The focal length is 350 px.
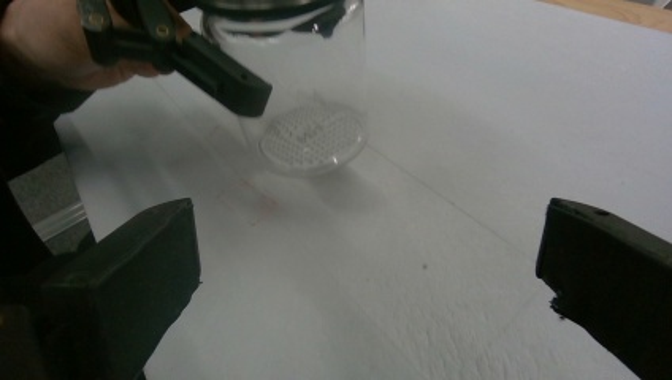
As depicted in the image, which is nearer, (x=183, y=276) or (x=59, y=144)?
(x=183, y=276)

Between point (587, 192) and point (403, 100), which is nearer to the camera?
point (587, 192)

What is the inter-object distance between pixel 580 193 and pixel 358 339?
171 millimetres

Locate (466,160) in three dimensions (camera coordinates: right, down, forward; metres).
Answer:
(0.096, -0.021, 0.252)

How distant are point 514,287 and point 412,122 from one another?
15.1cm

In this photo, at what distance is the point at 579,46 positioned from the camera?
329 mm

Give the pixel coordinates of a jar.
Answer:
[313,119]

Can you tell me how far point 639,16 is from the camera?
1.266ft

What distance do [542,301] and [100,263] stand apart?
0.654ft

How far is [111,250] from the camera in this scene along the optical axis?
6.5 centimetres

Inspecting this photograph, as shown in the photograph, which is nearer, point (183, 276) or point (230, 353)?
point (183, 276)

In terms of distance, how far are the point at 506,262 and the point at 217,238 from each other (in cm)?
18.1

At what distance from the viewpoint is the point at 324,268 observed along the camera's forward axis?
0.684 ft

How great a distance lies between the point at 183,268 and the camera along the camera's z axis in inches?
3.19

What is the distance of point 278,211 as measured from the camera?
241 millimetres

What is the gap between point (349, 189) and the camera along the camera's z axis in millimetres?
247

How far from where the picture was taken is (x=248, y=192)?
256mm

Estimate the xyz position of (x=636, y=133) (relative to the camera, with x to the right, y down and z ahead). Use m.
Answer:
(0.220, -0.041, 0.250)
